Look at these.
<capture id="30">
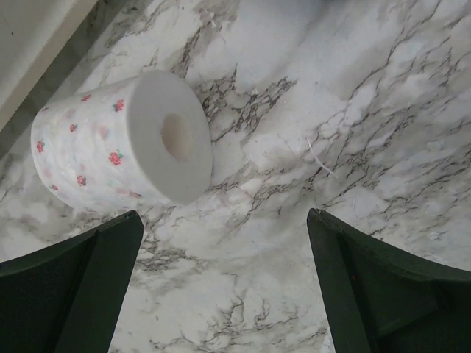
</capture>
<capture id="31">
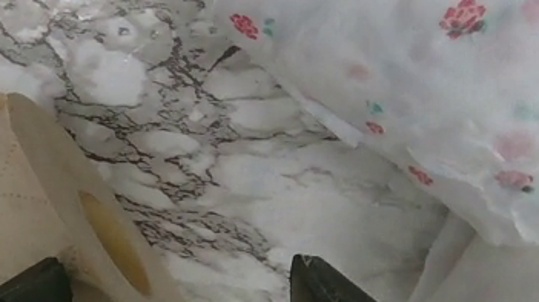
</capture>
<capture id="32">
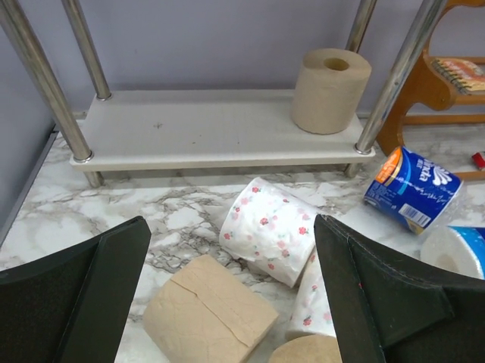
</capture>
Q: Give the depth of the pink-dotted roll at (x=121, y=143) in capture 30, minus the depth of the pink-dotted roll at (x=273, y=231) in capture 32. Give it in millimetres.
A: -176
